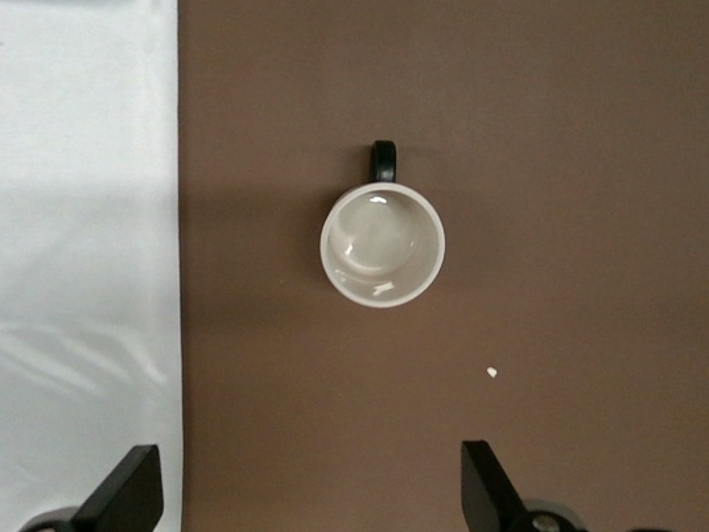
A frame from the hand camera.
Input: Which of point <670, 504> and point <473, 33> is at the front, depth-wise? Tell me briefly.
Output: Going with point <473, 33>.
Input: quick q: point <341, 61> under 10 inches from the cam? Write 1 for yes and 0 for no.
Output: 0
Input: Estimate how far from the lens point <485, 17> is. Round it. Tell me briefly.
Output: About 17 inches.
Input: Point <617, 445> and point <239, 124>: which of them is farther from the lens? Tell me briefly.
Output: My answer is point <617, 445>.
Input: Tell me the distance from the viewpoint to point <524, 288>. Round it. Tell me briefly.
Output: That's 19 inches.
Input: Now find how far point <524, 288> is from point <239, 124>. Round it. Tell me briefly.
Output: Around 12 inches, point to point.
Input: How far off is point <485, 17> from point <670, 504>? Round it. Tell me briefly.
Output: ~21 inches
